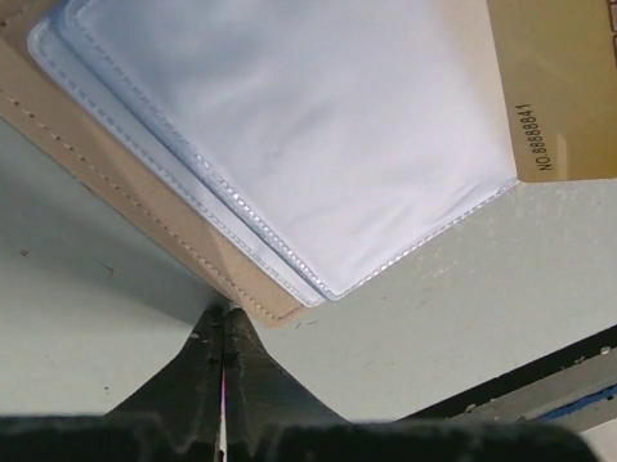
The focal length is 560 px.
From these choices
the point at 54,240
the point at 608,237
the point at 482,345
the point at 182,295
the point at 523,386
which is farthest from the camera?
the point at 523,386

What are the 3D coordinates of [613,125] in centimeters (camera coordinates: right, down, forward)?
(5.3, -1.9, 10.7)

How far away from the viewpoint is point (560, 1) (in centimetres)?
9.2

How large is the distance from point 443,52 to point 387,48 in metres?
0.012

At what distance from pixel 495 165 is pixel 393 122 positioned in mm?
34

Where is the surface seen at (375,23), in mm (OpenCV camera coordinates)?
(10, -34, 93)

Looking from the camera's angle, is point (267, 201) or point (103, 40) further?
point (267, 201)

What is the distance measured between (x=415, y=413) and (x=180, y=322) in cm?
15.6

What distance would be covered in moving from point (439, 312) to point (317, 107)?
0.111 metres

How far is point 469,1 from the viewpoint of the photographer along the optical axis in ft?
0.320

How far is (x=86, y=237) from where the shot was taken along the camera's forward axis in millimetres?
110

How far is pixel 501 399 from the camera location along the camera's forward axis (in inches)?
11.00

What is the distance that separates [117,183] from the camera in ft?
0.324

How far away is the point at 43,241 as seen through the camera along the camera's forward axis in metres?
0.106

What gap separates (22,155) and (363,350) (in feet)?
0.440

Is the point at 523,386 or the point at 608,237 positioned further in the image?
the point at 523,386

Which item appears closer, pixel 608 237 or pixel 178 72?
pixel 178 72

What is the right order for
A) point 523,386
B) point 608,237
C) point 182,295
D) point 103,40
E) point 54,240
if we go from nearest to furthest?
1. point 103,40
2. point 54,240
3. point 182,295
4. point 608,237
5. point 523,386

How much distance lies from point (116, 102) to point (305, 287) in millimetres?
71

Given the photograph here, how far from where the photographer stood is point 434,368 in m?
0.227

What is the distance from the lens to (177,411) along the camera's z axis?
3.02 inches

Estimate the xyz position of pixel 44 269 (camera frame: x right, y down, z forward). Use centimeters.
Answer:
(-5.6, 0.8, 11.2)

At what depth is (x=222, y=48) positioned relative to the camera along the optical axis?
0.086m
